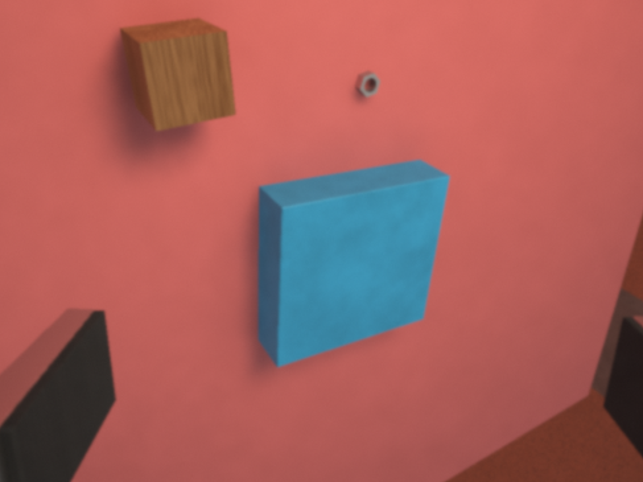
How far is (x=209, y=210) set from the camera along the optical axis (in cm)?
40.5

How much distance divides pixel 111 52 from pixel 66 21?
28 mm

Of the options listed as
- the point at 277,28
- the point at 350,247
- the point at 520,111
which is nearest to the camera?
the point at 277,28

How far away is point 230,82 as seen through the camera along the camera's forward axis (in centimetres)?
31.7

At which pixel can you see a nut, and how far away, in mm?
(370,87), 421 mm

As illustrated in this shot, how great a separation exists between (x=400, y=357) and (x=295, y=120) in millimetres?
315

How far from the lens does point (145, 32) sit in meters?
0.306

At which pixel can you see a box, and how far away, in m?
[346,256], 0.438 m

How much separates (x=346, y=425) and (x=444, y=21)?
1.398 ft

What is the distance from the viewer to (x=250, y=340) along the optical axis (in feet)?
1.592

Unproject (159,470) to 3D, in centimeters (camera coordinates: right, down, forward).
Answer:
(-14.7, 20.8, 50.4)

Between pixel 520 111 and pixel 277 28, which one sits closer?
pixel 277 28

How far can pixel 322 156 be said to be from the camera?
0.433 meters

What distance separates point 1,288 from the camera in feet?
1.166

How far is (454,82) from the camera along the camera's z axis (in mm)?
465

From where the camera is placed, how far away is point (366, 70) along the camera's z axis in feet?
1.365

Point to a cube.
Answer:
[180,71]

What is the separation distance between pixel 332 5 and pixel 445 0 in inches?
3.98

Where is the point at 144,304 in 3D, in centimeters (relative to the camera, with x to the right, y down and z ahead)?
(-13.3, 4.7, 41.4)
